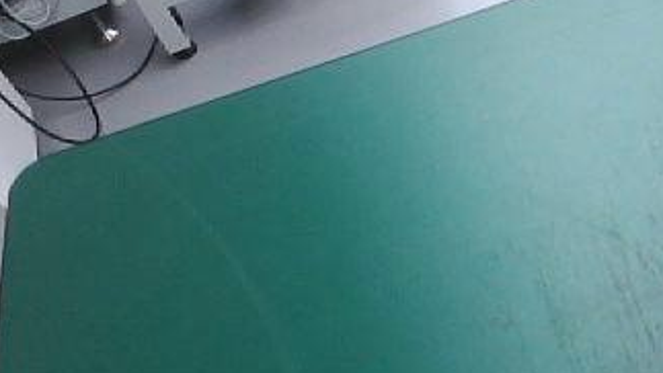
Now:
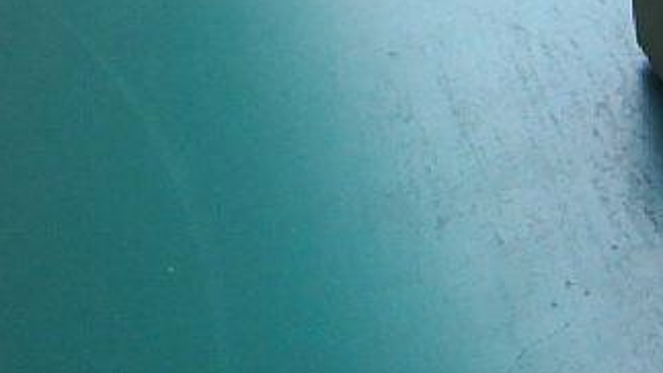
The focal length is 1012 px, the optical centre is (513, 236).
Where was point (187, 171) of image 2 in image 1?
[301, 367]
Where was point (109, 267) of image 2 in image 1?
out of view
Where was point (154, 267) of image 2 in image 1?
out of view
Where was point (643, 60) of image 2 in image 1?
out of view
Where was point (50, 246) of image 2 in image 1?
out of view
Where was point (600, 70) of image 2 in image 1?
out of view
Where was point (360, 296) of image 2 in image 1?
out of view
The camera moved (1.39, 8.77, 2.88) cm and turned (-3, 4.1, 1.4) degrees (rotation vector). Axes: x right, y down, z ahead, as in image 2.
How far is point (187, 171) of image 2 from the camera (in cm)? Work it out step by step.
Same point in image 1: (301, 367)
Lens distortion: small
Without the rotation = (301, 367) rotated by (3, -4.1, -1.4) degrees = (228, 321)
Parallax in y = 321 - 171 = 150 px
Pixels from centre = 321 - 236 = 85 px
Depth = (focal length * move down - pixels from centre * move ahead) / parallax = (1012 * 8.77 - 85 * 2.88) / 150 = (8875.24 - 244.8) / 150 = 8630.44 / 150 = 57.5 cm
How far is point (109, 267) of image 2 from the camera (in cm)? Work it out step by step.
Same point in image 1: out of view, so can't triangulate
Depth: about 54.1 cm
